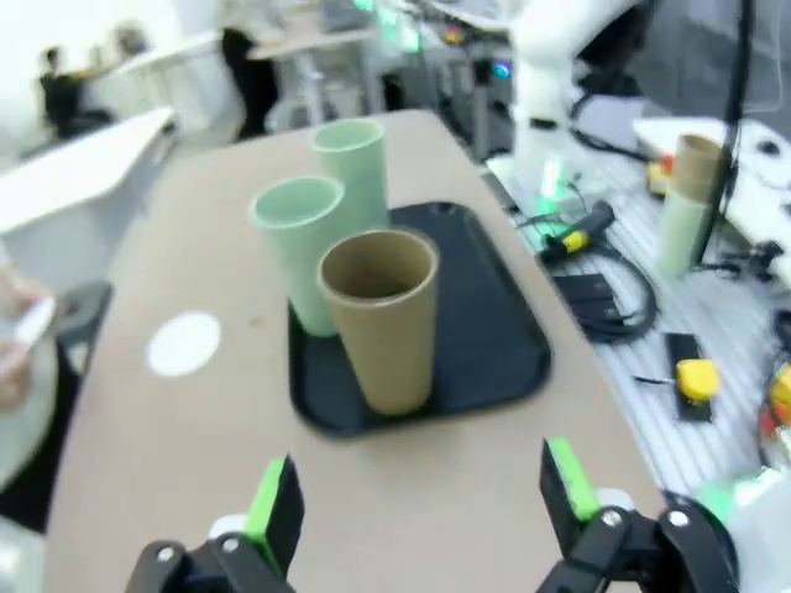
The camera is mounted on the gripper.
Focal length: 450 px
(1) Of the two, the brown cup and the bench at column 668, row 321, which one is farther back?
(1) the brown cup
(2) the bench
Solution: (2)
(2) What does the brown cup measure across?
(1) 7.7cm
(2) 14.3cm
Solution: (1)
